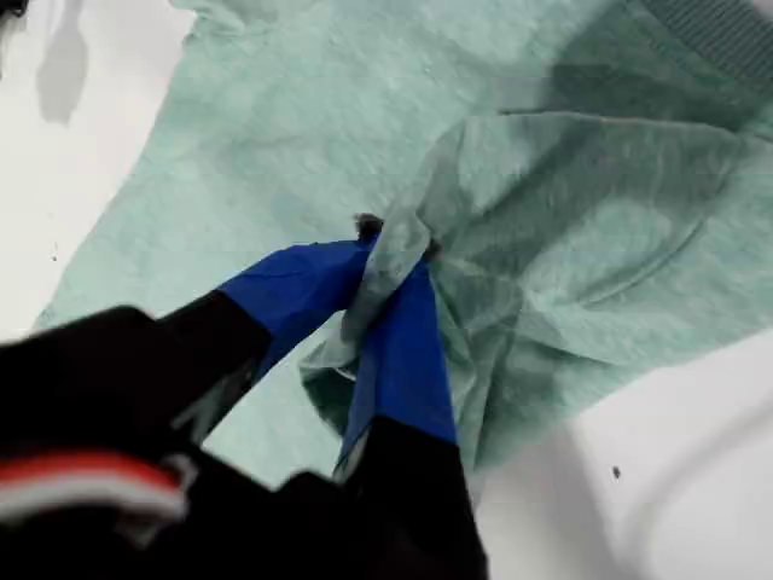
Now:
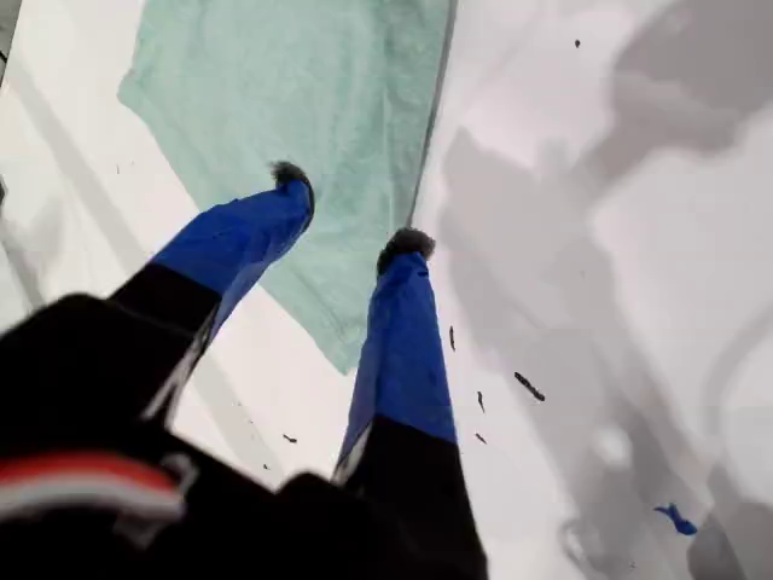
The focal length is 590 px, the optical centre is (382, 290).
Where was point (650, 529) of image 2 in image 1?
out of view
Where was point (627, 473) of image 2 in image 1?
out of view
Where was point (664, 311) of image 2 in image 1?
out of view
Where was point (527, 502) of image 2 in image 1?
out of view
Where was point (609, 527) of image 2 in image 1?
out of view
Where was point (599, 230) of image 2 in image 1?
out of view
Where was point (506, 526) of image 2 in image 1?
out of view
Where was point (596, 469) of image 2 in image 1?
out of view
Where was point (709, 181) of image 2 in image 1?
out of view
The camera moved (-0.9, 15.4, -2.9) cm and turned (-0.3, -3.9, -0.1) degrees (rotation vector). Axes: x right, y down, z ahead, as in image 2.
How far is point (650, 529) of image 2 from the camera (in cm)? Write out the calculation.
Match in image 1: out of view, so can't triangulate
Depth by eye ~ 24.3 cm
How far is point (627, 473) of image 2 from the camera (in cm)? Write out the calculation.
Match in image 1: out of view, so can't triangulate
Depth by eye ~ 24.5 cm
